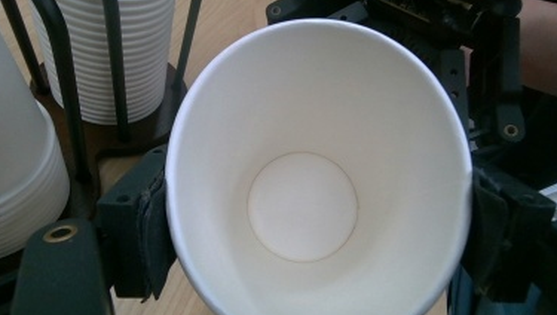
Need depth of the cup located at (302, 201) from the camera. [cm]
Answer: approximately 13.1 centimeters
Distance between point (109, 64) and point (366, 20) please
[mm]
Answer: approximately 141 millimeters
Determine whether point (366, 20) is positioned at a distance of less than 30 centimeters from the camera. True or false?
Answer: true
